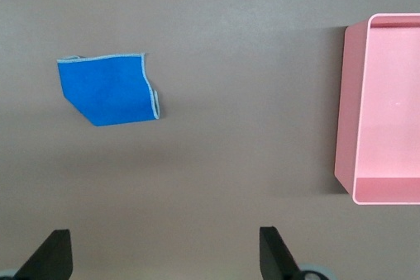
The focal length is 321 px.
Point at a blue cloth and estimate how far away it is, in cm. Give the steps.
Pixel: (107, 90)
Opposite edges: (64, 94), (149, 84)
Size in the image = √((149 − 64)² + (94 − 84)²) = 86 px
Physical size ≈ 16.8 cm
Depth = focal length × physical size / size in the image = 321 × 16.8 / 86 = 62.7 cm
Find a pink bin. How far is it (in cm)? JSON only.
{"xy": [345, 115], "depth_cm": 58.5}
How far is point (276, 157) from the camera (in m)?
0.65
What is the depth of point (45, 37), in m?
0.62
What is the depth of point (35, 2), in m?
0.61
